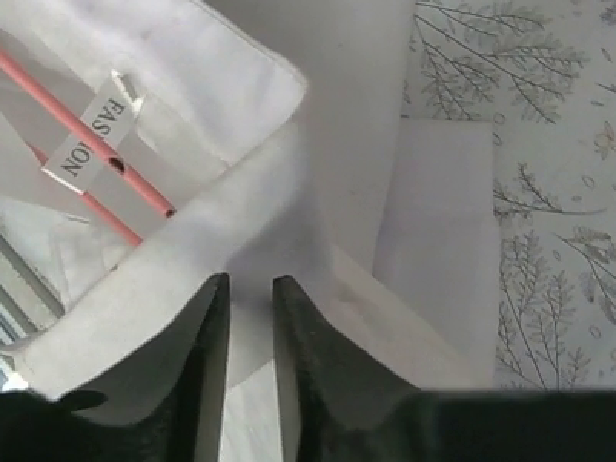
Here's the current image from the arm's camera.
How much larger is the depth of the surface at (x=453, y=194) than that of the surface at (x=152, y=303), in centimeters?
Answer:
~20.7 cm.
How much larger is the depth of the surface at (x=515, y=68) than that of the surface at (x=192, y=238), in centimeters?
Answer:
~19.8 cm.
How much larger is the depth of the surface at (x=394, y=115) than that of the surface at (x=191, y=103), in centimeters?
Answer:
~16.8 cm.
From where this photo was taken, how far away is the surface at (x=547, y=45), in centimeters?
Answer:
~34.3 cm.
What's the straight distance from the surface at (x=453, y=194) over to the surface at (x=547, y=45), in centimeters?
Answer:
~9.7 cm.
